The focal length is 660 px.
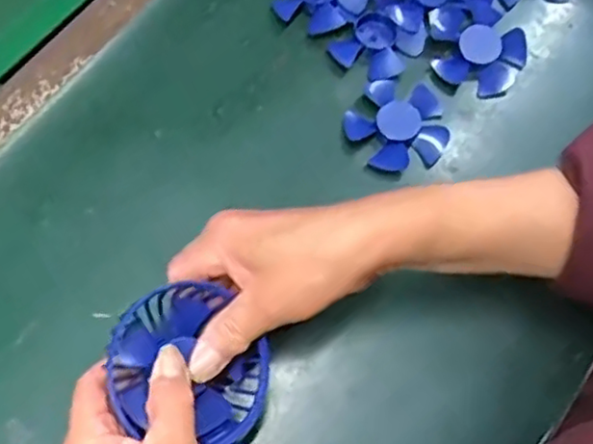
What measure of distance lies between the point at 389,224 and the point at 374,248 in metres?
0.015

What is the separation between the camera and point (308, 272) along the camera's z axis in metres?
0.343

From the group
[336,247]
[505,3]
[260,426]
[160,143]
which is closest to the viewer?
[336,247]

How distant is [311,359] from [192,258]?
4.26 inches

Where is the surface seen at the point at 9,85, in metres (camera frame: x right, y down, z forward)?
(-0.213, -0.102, 0.482)

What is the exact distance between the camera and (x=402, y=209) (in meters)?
0.349

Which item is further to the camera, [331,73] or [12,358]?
[331,73]

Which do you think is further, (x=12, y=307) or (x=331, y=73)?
(x=331, y=73)

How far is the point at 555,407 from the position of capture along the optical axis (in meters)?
0.418

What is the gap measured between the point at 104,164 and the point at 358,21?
0.716 ft

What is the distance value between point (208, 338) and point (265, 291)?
42mm

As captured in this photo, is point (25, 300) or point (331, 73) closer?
point (25, 300)

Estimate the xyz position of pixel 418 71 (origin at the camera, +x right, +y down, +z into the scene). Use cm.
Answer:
(9.1, -11.2, 49.6)

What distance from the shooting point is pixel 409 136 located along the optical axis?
46.9cm

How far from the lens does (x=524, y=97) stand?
19.75 inches

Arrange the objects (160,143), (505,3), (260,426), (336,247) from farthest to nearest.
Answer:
(505,3) → (160,143) → (260,426) → (336,247)

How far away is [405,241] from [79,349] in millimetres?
217

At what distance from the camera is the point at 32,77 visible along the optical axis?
1.589 feet

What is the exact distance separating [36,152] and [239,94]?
150 millimetres

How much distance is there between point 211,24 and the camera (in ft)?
1.627

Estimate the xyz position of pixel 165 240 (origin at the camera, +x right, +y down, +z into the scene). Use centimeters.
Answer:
(-9.0, 1.3, 45.2)

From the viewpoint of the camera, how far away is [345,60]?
1.613 feet

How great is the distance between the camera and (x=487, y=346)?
1.404 ft
